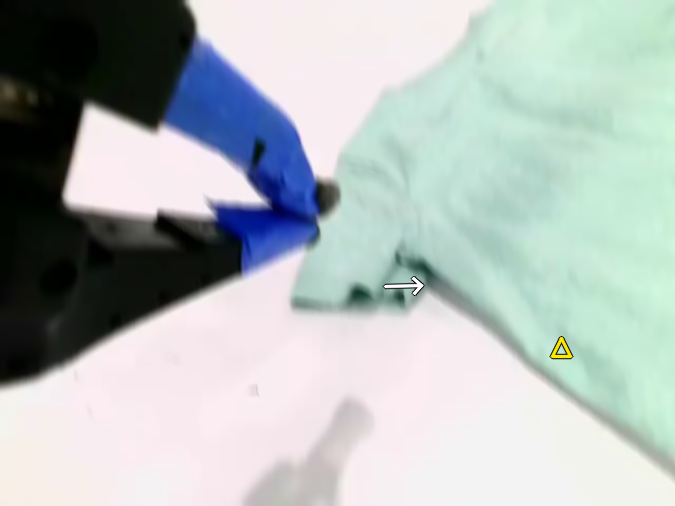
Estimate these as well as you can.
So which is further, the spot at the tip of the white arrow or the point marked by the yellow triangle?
The more distant is the spot at the tip of the white arrow.
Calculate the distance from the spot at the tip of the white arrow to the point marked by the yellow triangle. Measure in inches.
That's roughly 1.9 inches.
